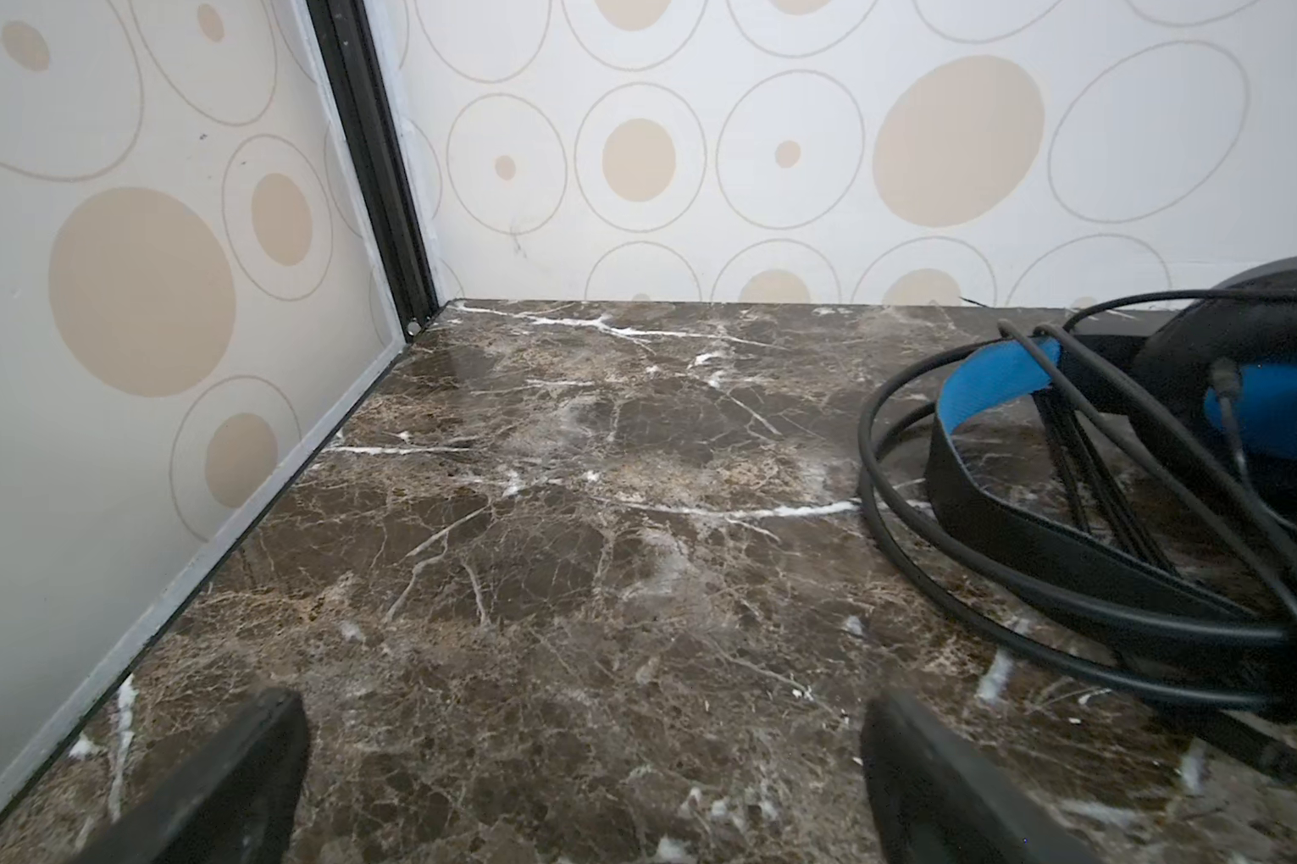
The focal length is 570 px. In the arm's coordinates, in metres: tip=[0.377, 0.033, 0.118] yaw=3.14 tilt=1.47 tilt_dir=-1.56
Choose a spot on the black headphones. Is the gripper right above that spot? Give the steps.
Black headphones: at (1260, 394)
Going straight down, the gripper lands: below the image
Gap right in the image ≈ 0.268 m
Gap up in the image ≈ 0.135 m
Image right, in the arm's axes = (cos(yaw), sin(yaw)) = (cos(3.14), sin(3.14)) = (-1.000, 0.002)
Image up, in the arm's axes = (-sin(yaw), cos(yaw)) = (-0.002, -1.000)
Move = gap right × image right + gap up × image up = 0.268 × (-1.000, 0.002) + 0.135 × (-0.002, -1.000) = (-0.268, -0.134) m
Goal = tip + move = (0.377, 0.033) + (-0.268, -0.134) = (0.109, -0.101) m
Length of the move = √((-0.268)² + (-0.134)²) = 0.300 m
Lined up (within 0.02 m)? 0.300 ≥ 0.02, so no
